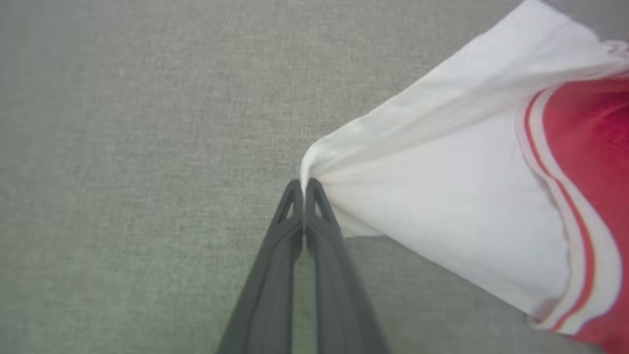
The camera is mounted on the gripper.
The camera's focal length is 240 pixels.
Operator: I need the actual distance from the surface at [374, 87] to the surface at [449, 284], not the on-screen one.
Robot: About 0.11 m apart.
Operator: depth from camera for the surface at [456, 333]
Robot: 0.10 m, roughly.
Operator: Work out how far the surface at [49, 114] is from the camera's viewpoint.
Robot: The camera is 0.15 m from the surface at [49, 114].
